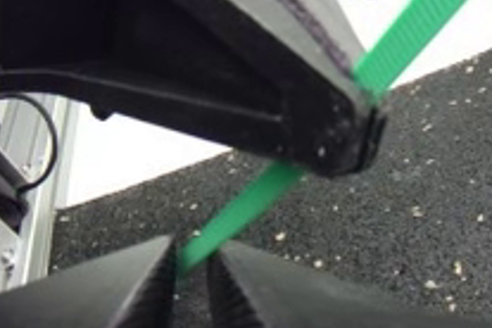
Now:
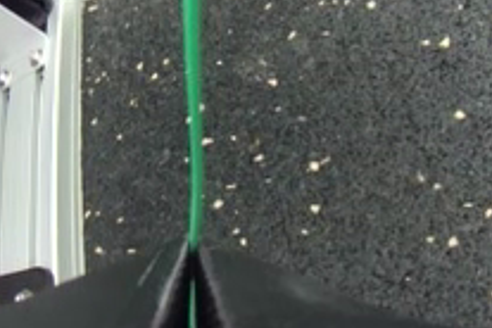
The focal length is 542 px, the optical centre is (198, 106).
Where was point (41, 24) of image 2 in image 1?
[15, 226]
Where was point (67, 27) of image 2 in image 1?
[39, 232]
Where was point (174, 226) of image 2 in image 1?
out of view
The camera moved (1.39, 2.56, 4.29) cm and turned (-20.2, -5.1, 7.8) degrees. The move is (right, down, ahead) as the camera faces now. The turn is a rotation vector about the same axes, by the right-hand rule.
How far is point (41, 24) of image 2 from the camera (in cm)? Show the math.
Match in image 1: (15, 226)
Lens distortion: too large to triangulate
Depth by eye ≈ 40.6 cm
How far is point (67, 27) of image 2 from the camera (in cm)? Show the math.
Match in image 1: (39, 232)
Lens distortion: too large to triangulate
Depth by eye ≈ 41.2 cm
